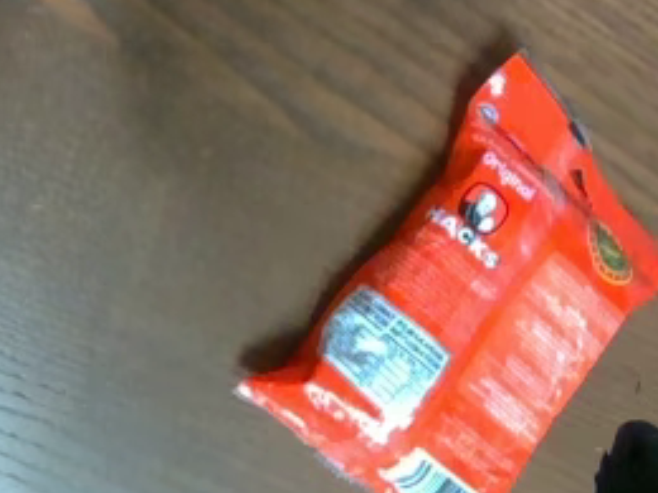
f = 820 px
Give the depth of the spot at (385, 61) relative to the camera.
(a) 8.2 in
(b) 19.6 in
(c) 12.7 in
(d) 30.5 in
(c)
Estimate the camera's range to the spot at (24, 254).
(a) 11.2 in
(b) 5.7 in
(a)
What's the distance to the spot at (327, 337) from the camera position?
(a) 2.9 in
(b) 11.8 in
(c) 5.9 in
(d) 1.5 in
(b)
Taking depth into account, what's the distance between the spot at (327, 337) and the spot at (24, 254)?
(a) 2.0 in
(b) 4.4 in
(b)
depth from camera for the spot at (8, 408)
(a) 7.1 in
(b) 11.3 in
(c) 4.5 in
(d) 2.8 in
(b)
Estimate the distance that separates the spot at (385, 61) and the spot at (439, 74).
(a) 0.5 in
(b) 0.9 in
(b)
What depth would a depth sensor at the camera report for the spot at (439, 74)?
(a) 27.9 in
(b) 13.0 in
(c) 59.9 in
(b)
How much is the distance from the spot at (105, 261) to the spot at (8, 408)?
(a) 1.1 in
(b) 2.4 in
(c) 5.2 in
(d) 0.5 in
(b)
